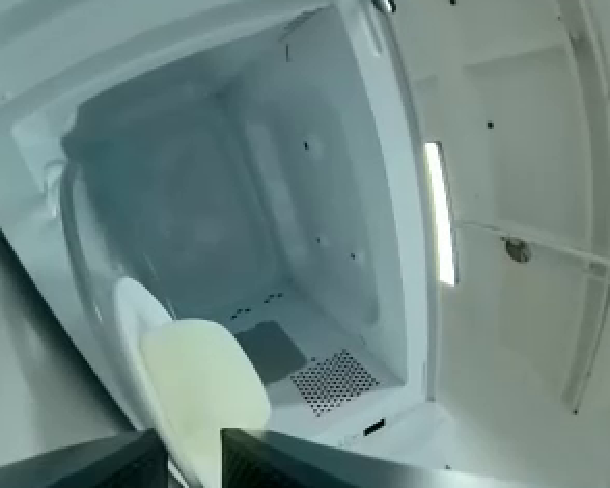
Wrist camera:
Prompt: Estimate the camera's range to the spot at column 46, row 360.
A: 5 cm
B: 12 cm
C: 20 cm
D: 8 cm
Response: B

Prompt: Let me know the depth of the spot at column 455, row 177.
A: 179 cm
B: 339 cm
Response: B

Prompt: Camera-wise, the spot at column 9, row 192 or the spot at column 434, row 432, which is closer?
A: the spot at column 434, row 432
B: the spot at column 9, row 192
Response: B

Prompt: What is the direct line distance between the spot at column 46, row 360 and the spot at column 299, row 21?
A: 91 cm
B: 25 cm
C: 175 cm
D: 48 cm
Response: B

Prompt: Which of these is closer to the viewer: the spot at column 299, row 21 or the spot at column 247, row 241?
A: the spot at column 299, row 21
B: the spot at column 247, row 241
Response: A

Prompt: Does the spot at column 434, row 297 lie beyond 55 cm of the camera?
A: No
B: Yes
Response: A

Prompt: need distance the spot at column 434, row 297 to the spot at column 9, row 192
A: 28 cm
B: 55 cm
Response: A

